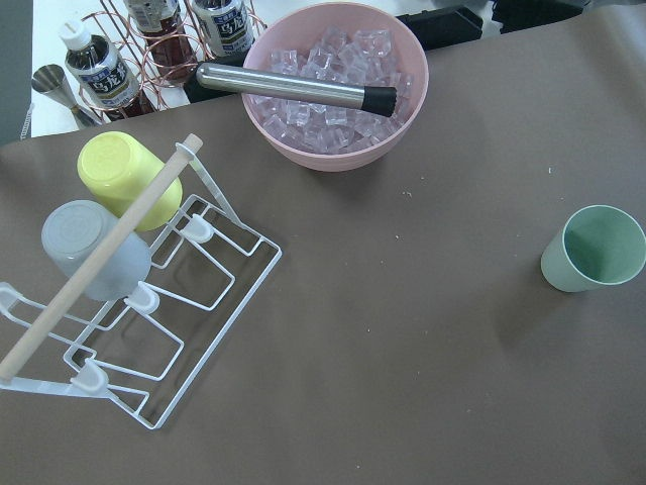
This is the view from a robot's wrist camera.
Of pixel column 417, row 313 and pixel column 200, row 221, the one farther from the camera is pixel column 417, row 313.
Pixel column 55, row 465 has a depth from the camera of 0.48 m.
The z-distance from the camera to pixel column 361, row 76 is 0.53 m.
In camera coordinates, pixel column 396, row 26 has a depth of 0.52 m.
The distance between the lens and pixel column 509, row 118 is 0.57 m.
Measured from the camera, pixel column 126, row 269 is 0.42 m away.
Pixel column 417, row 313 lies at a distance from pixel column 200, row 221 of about 0.25 m.
